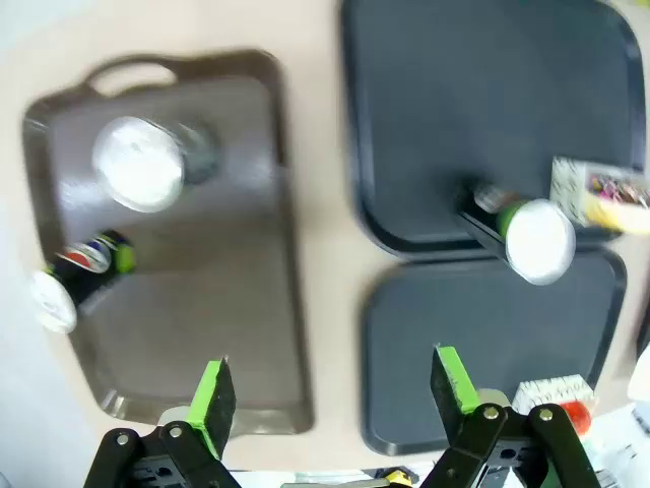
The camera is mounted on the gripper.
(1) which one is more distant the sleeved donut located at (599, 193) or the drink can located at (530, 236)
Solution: The sleeved donut
